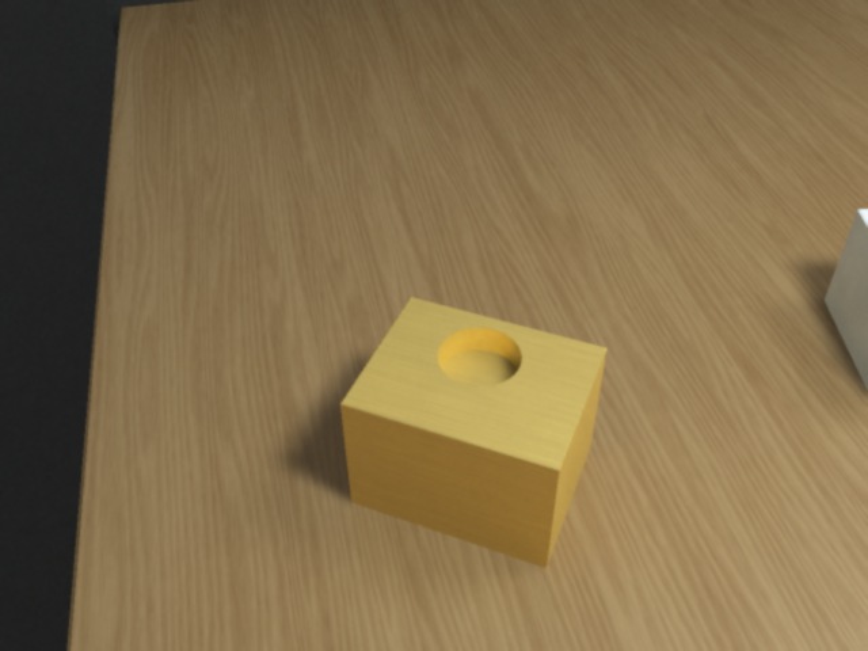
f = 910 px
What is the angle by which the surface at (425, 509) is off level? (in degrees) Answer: 90
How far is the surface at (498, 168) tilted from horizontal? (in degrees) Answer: 0
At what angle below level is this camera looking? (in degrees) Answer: 42
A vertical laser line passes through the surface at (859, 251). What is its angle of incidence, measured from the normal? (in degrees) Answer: 90
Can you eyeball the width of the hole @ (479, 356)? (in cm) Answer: 3.4
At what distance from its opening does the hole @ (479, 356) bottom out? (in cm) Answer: 1.3
